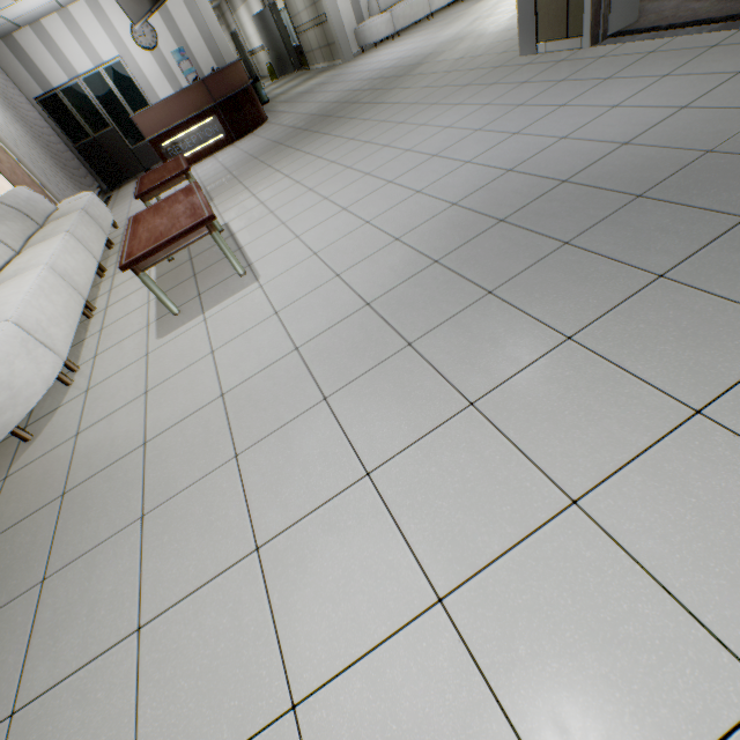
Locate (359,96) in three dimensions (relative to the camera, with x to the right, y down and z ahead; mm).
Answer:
(-201, -5000, 6766)

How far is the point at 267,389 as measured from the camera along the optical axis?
202 cm

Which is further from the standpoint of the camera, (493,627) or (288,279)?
(288,279)

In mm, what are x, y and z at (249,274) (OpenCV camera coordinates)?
(-1028, -811, 3146)

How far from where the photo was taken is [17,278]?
3.36 metres

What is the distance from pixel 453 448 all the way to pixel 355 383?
614 millimetres

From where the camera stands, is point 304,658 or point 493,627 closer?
point 493,627

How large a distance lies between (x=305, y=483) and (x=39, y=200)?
279 inches

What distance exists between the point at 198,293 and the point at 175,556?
7.82 ft

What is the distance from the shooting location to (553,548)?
3.51ft

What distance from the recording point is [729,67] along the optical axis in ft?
8.54

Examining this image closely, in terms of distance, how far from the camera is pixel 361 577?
120cm

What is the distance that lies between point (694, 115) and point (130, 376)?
4161 millimetres

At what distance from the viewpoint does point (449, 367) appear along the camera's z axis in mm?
1669

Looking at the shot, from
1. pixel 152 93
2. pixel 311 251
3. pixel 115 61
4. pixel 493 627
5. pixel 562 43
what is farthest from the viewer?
pixel 152 93

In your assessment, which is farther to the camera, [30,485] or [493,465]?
[30,485]

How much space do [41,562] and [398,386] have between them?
1887 mm

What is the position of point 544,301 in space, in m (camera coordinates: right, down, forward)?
(0.82, -0.32, 1.73)

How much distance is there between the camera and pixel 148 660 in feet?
4.15

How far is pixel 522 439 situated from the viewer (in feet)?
4.33

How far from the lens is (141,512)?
68.5 inches

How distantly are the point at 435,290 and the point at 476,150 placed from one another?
1.91 m

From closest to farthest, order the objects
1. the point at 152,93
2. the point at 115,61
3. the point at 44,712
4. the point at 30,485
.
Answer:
the point at 44,712, the point at 30,485, the point at 115,61, the point at 152,93
